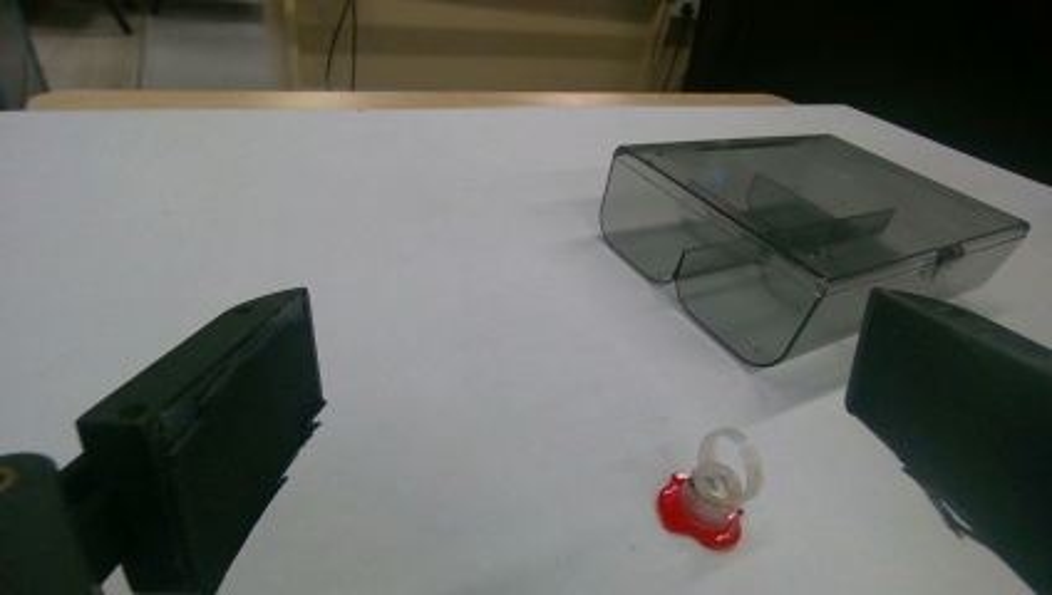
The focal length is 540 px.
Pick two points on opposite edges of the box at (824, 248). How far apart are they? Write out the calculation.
True span ≈ 18.9 cm
Opposite edges: (625, 259), (1019, 239)
Span in pixels = √((1019 - 625)² + (259 - 239)²) = 395 px
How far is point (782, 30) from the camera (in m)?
1.25
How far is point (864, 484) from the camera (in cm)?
17.8
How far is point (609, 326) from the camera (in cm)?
22.6
